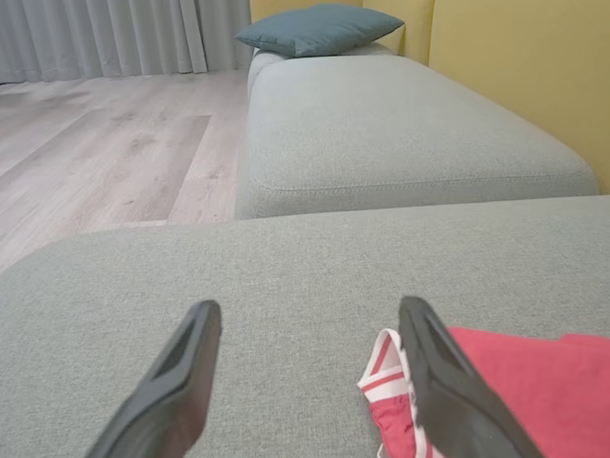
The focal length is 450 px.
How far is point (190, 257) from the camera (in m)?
0.423
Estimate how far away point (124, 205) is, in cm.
143.2
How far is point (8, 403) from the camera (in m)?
0.283
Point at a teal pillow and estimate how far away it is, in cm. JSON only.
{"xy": [322, 29], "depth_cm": 158.8}
